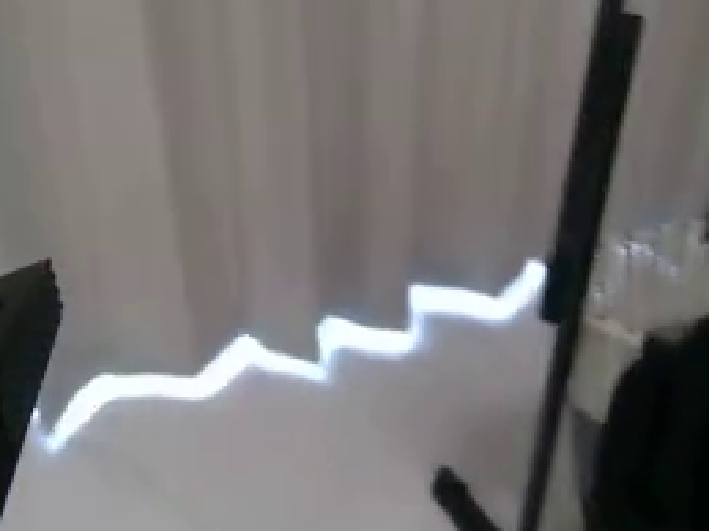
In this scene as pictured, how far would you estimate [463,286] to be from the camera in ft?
5.384

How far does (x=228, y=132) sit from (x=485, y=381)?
58.5cm

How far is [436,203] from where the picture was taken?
1.514 meters

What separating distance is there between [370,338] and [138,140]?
55.1 centimetres

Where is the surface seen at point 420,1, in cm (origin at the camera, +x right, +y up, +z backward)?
(9.5, 37.9, -130.4)

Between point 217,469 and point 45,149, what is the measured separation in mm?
517

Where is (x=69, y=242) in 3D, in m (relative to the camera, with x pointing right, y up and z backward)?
(-0.409, 0.032, -1.271)

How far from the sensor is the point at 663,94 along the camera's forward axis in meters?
1.600

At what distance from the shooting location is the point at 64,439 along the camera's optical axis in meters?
1.334

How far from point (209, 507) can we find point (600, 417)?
1.962ft

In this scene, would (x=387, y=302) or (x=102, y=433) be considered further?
(x=387, y=302)

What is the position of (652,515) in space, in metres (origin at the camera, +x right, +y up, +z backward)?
(0.279, -0.235, -0.822)

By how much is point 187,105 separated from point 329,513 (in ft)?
1.984

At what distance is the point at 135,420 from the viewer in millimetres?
1377

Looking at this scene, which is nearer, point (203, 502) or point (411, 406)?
point (203, 502)

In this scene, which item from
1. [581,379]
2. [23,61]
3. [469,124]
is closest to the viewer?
[581,379]

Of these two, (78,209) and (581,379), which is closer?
(581,379)

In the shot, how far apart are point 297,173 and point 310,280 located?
0.187m

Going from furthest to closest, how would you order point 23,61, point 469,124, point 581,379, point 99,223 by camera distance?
point 469,124 → point 99,223 → point 23,61 → point 581,379

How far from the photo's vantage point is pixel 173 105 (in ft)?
4.010

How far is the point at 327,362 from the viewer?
1495 millimetres

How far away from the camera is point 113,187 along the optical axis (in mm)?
1243

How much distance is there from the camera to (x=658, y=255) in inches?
40.63
